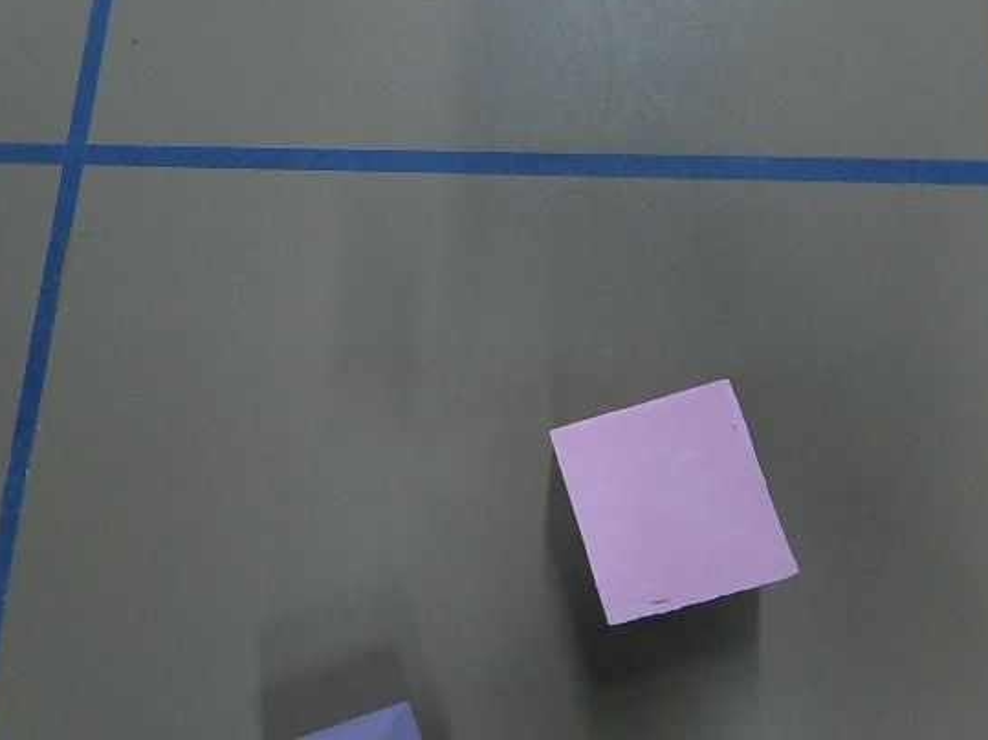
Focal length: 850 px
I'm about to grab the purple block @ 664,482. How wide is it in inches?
2.3
